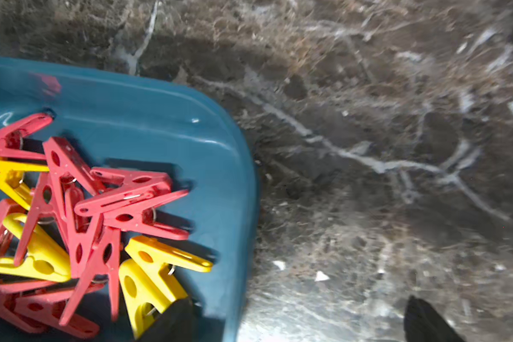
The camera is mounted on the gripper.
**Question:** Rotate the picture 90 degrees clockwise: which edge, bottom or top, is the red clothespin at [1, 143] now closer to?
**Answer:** top

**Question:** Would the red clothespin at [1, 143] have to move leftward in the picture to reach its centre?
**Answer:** no

